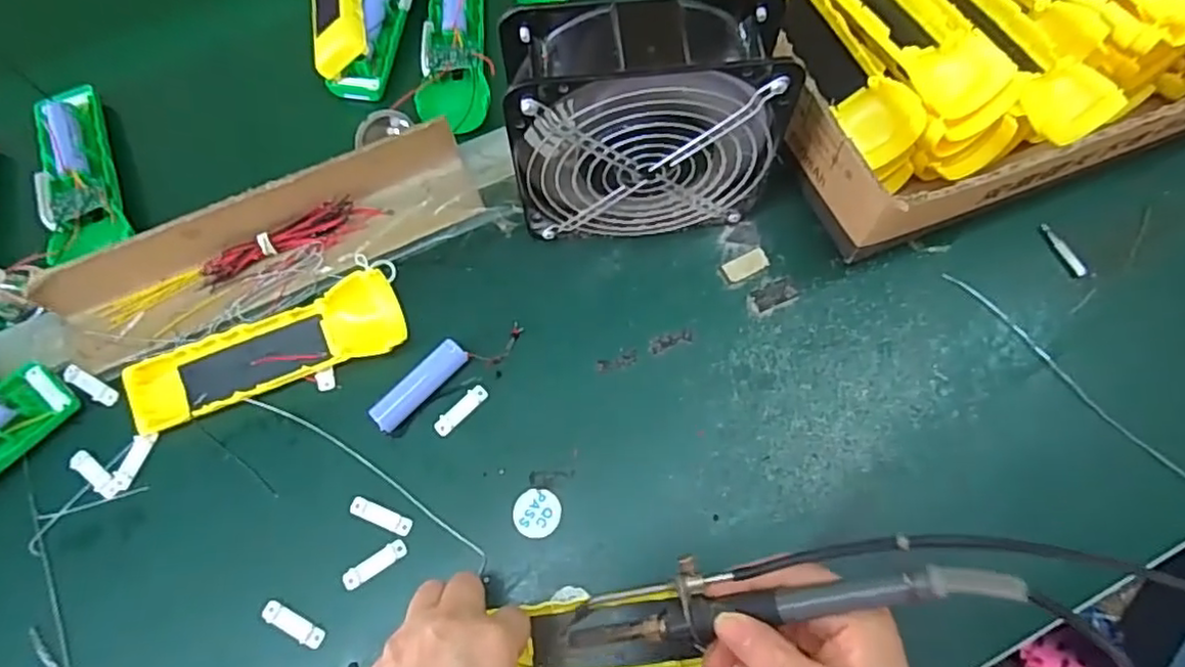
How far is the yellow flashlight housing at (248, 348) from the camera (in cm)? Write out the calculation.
Edge pixels: (126, 398), (400, 302)
Real size ≈ 17.7 cm
Size in the image = √((400 − 126)² + (398 − 302)²) = 290 px
Focal length ≈ 670 px
Distance from the camera = focal length × real size / size in the image = 670 × 17.7 / 290 = 40.9 cm
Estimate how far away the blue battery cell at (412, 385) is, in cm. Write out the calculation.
Edge pixels: (376, 425), (461, 347)
Real size ≈ 7.0 cm
Size in the image = √((461 − 376)² + (425 − 347)²) = 115 px
Distance from the camera = focal length × real size / size in the image = 670 × 7.0 / 115 = 40.8 cm
